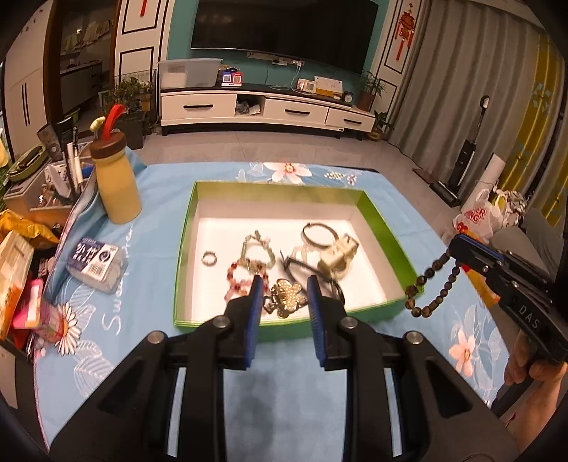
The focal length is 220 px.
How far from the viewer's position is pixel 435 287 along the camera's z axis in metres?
0.323

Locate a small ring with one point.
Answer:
(208,257)

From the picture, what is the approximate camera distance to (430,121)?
6.043 feet

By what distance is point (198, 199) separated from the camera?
30.8cm

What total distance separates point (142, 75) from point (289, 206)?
193.5 centimetres

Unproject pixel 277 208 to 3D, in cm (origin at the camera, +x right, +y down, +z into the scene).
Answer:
(-1.1, -2.6, 35.1)

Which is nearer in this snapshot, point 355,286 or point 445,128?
point 355,286

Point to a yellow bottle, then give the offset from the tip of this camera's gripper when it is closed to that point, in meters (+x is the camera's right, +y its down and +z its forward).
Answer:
[115, 177], offset (-0.250, -0.106, 0.117)

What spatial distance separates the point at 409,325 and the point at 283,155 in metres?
1.481

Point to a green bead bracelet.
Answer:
(257, 248)

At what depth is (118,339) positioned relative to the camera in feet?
0.565

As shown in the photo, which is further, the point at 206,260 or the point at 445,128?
the point at 445,128

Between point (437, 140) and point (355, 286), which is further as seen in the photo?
point (437, 140)

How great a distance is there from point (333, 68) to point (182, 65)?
144.5 centimetres

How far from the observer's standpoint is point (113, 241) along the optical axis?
0.263 metres

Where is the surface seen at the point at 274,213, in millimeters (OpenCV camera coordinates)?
(-15, -19, 357)

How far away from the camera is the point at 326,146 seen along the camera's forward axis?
6.118ft

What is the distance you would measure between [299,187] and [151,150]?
149.0 centimetres

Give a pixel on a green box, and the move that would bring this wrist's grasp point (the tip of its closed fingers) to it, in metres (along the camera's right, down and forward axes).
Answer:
(183, 248), offset (-0.104, -0.010, 0.077)

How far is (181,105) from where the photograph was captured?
1351 millimetres

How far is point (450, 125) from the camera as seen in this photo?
1607 mm

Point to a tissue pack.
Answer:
[94,261]

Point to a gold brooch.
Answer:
[287, 296]
